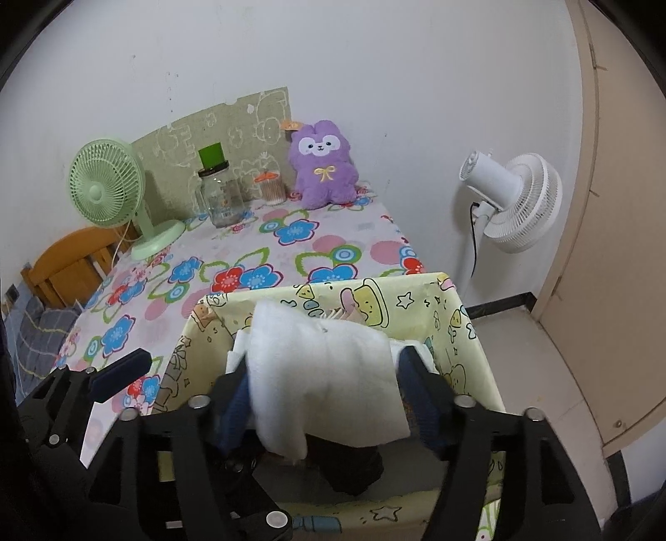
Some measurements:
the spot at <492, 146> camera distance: 23.0 in
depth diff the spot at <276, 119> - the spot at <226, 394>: 17.4 in
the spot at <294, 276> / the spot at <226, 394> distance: 11.1 in
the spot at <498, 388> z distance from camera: 33.4 in
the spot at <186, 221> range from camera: 24.8 in
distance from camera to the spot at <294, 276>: 14.1 in
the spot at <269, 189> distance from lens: 22.2 in
